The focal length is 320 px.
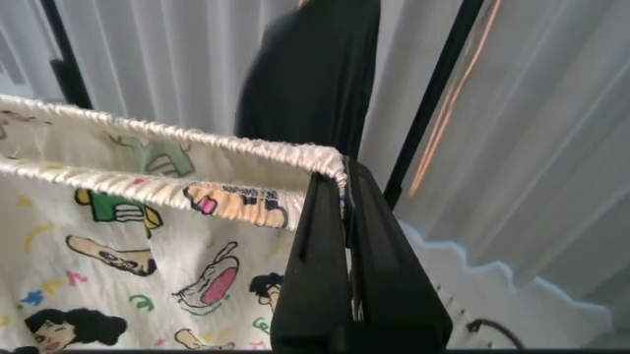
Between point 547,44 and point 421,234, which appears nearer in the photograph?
point 547,44

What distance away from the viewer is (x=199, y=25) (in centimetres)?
117.4

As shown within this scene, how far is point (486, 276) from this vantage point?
129.7cm

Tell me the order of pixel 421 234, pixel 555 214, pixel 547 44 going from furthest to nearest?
pixel 421 234
pixel 555 214
pixel 547 44

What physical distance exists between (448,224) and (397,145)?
0.42 metres

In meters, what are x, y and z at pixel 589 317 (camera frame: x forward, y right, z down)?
(1.225, 1.083, 0.545)

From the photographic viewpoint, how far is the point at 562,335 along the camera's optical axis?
1.17 m

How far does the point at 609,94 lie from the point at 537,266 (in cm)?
67.7

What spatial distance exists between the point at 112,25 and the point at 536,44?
154.4cm

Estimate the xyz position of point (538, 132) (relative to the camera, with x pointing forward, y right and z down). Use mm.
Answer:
(947, 683, -138)

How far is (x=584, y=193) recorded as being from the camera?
98.8 centimetres

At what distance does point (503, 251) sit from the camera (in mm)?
1256

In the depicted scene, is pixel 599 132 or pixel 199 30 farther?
pixel 199 30

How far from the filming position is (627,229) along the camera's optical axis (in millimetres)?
1014

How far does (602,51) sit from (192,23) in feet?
4.14

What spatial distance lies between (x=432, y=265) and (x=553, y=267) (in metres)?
0.45

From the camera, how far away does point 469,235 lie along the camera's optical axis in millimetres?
1298

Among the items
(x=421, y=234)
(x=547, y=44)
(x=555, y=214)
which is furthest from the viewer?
(x=421, y=234)

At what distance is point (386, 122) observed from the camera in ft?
3.63

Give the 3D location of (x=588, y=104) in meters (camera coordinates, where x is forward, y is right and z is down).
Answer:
(0.851, 0.750, -0.200)

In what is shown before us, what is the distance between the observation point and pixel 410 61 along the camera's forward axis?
0.96 meters

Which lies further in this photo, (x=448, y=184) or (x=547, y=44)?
(x=448, y=184)

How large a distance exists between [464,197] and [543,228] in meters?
0.29
